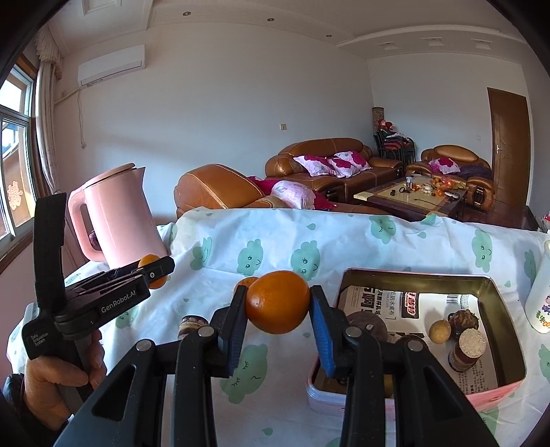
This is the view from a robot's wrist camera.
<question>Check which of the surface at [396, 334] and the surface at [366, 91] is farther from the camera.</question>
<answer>The surface at [366, 91]</answer>
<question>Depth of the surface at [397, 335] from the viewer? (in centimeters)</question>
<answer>18.1 centimeters</answer>
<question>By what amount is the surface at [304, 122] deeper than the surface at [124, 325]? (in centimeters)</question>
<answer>261.9 centimeters</answer>
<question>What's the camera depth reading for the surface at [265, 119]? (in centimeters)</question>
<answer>249.8 centimeters</answer>
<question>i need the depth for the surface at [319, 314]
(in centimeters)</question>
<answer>9.0 centimeters</answer>
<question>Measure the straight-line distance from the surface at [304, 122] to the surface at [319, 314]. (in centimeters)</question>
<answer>329.2 centimeters</answer>
